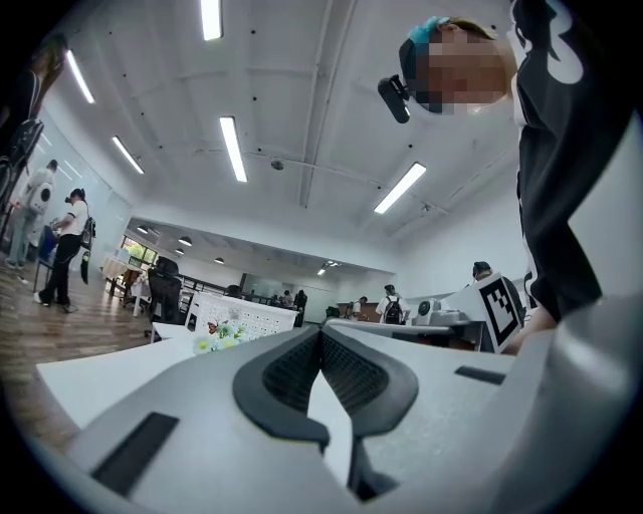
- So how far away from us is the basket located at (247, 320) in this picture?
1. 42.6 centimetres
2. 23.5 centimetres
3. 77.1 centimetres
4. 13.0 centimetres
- 1
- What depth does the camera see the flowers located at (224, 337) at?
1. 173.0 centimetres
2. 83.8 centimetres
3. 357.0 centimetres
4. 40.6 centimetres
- 4
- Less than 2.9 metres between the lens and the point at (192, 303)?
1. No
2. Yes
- 2
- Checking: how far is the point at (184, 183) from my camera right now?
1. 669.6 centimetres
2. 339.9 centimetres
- 2
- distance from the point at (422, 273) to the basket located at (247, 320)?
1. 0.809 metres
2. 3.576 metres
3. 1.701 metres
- 2
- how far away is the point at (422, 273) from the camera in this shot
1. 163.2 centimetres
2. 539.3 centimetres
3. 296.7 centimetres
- 3
